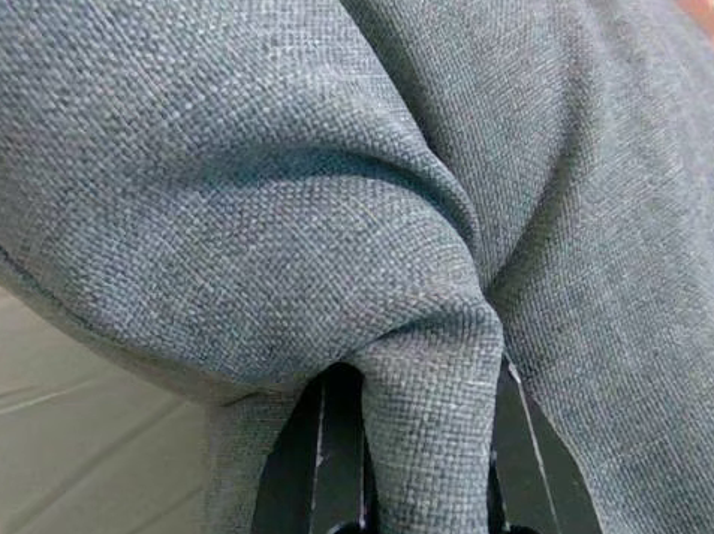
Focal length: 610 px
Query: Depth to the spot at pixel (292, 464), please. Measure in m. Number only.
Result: 0.070
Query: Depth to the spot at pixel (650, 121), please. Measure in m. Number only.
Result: 0.121
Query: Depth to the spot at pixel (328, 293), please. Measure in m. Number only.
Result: 0.072
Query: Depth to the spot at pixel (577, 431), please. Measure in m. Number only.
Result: 0.097
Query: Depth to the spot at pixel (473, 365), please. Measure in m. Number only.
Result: 0.071
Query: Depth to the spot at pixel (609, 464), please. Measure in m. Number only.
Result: 0.097
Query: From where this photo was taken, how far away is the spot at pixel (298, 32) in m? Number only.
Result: 0.076
